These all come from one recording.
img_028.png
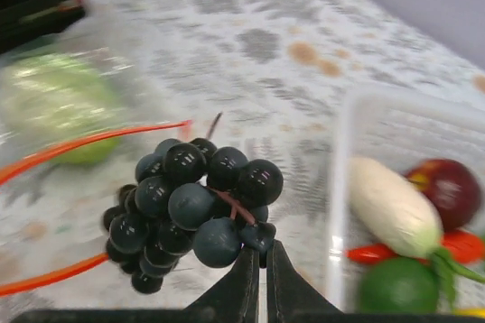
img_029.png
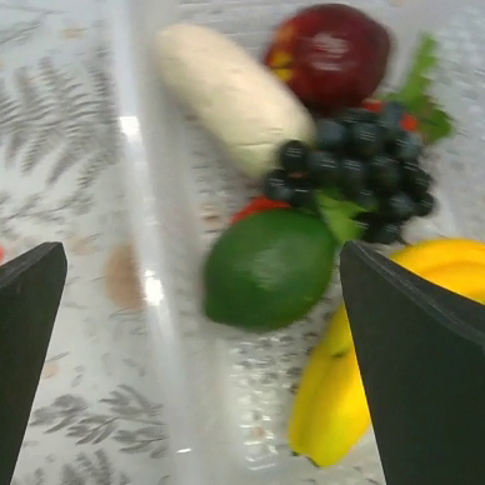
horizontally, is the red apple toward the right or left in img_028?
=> Right
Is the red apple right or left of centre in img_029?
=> Right
